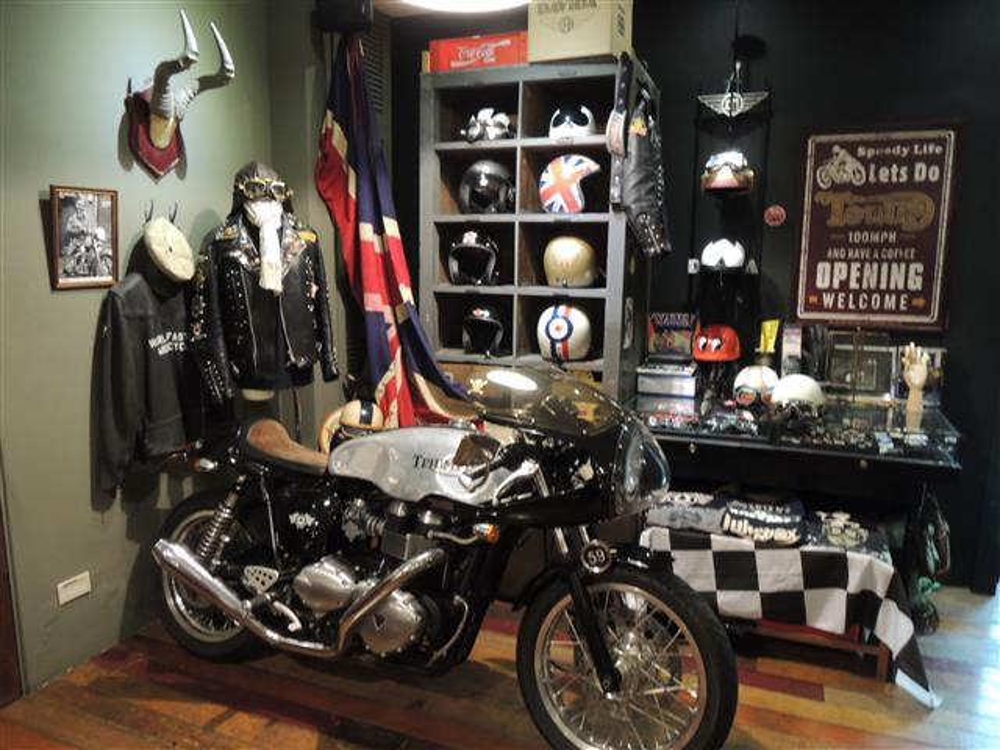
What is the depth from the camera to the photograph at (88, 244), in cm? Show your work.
Opposite edges: (82, 187), (82, 289)
Actual size across the view ≈ 35.4 cm
Size in the image = 289 - 187 = 102 px
Focal length ≈ 690 px
Distance = focal length * actual size / size in the image = 690 * 35.4 / 102 = 239.5 cm
